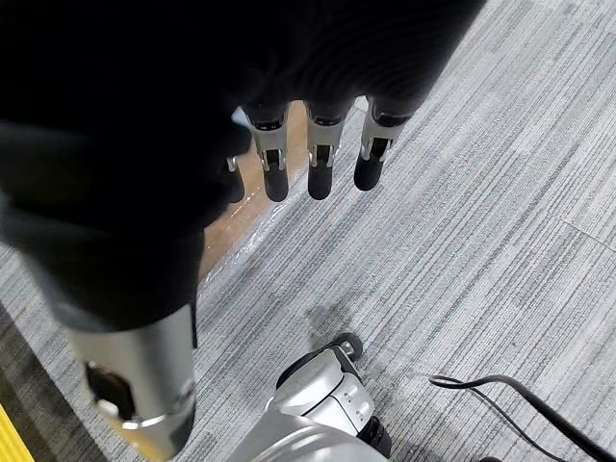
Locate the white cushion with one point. No white cushion in view
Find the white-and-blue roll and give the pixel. No white-and-blue roll visible
I'd like the distance from the camera to the grey carpet @ column 500, row 192. [mm] Number only. 572
